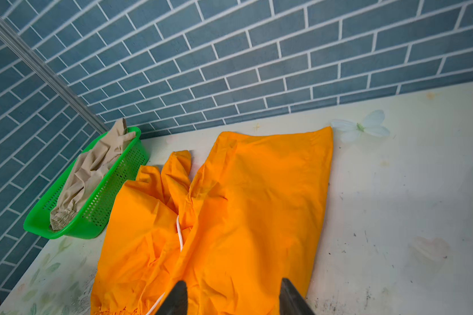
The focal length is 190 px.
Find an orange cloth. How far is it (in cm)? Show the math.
Location: (233, 207)
Endpoints: (105, 234), (320, 234)
Apparent span = 320 − 105 = 215 px
Actual span ≈ 43.5 cm
Depth = focal length × actual span ÷ apparent span = 190 × 43.5 ÷ 215 = 38.4 cm
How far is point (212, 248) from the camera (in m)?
0.34
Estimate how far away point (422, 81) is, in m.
0.43
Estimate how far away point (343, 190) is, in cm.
35.8
